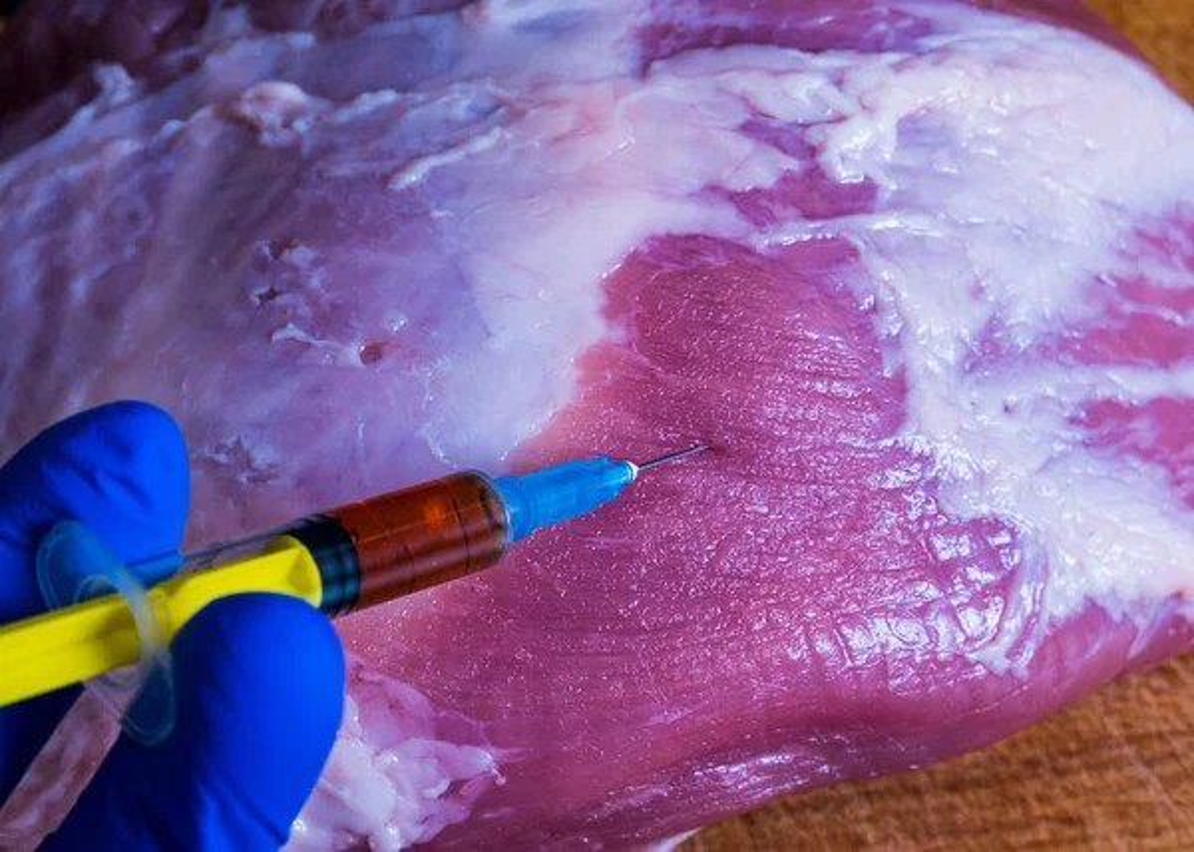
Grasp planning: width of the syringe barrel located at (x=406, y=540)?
1.3 centimeters

